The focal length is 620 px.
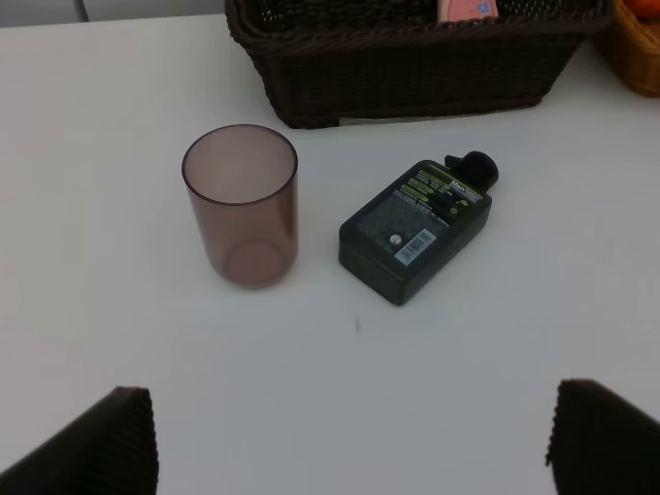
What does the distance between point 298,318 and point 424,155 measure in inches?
7.61

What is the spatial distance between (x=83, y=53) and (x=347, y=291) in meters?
0.36

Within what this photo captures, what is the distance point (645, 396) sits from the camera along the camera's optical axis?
402 mm

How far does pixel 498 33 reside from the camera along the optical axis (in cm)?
46.3

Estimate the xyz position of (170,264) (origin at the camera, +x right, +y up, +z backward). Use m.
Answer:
(-0.117, -0.010, -0.448)

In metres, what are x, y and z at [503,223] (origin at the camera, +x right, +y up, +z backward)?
(0.131, 0.021, -0.487)

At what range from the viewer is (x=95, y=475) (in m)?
0.10

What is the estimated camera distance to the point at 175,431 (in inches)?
14.68

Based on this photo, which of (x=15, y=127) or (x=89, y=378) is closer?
(x=89, y=378)

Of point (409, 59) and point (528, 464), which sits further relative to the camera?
point (409, 59)

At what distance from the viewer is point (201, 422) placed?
377mm

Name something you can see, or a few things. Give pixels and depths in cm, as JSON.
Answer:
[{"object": "cup", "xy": [241, 205], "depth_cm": 35.9}, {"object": "bottle", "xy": [416, 228], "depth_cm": 43.2}]

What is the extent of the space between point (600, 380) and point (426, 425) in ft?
0.40

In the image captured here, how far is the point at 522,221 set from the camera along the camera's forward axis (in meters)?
0.49

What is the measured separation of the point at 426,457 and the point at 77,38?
0.50 metres

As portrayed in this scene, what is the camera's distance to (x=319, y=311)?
429 millimetres

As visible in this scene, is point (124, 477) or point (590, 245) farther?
point (590, 245)

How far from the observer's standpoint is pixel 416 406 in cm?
39.0
